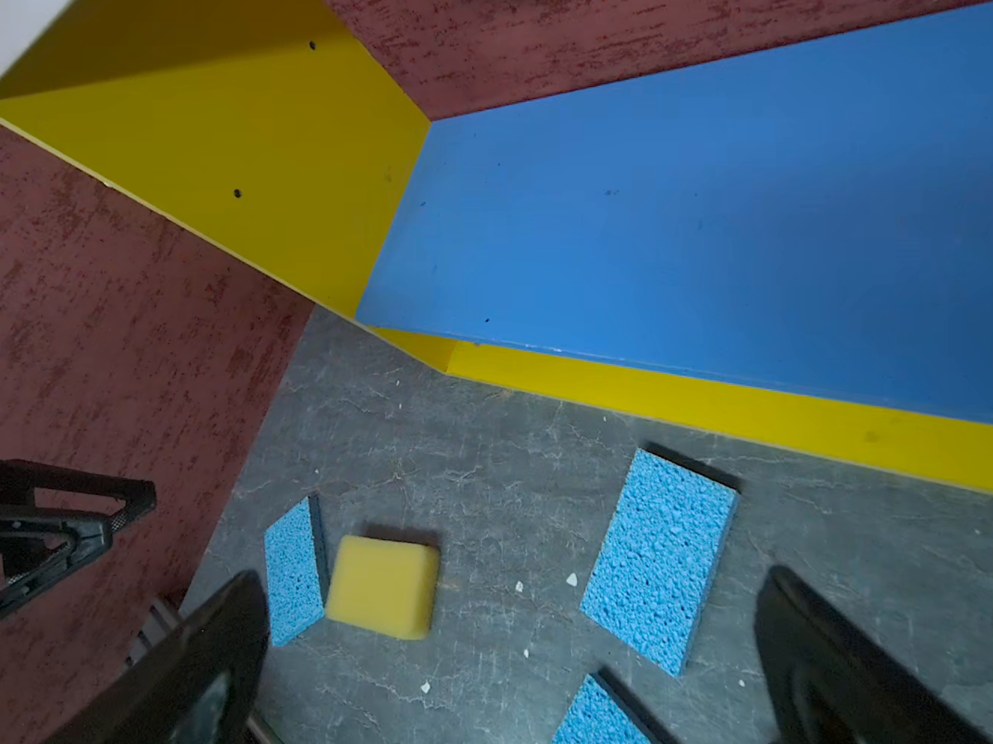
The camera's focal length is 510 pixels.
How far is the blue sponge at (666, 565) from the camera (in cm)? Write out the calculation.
Physical size ~ 7.5 cm
Endpoints: (604, 542), (710, 582)
Size in the image = sqrt((710 - 604)**2 + (582 - 542)**2) = 113 px
Distance = focal length * physical size / size in the image = 510 * 7.5 / 113 = 33.8 cm
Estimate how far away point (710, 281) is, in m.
0.275
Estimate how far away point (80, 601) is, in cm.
61.9
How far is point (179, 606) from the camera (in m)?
0.706
